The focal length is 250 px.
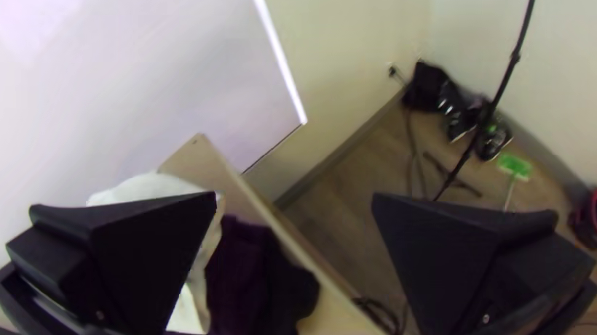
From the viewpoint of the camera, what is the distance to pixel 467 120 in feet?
3.952

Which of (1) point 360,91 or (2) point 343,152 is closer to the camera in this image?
(1) point 360,91

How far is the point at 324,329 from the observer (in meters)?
0.298

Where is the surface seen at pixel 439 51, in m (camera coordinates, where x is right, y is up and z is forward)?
(0.843, 0.657, 1.191)

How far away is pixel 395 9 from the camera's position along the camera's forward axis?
0.826 m

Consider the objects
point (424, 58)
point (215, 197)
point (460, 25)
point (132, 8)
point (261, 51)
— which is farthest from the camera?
point (424, 58)

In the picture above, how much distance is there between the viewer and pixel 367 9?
2.418 feet

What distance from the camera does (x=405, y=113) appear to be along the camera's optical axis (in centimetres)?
139.3

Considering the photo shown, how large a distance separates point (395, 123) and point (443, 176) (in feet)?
1.399

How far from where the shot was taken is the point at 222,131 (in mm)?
709

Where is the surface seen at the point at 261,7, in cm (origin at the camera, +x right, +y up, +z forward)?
(-9.3, 39.1, 52.0)

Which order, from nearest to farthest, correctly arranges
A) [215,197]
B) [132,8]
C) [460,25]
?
[215,197] < [132,8] < [460,25]

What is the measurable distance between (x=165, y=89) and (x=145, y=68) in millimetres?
77

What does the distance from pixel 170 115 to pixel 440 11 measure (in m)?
1.341

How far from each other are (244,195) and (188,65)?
340mm

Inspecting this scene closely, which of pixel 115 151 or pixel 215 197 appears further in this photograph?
pixel 115 151

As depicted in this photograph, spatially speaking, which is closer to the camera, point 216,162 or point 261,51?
point 216,162

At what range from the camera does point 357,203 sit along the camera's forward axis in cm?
123.6

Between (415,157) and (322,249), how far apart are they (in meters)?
0.701

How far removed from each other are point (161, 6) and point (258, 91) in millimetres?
380

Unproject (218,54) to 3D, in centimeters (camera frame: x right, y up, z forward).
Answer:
(-19.5, 27.1, 53.9)

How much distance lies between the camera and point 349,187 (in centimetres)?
127.7

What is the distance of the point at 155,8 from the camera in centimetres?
36.6
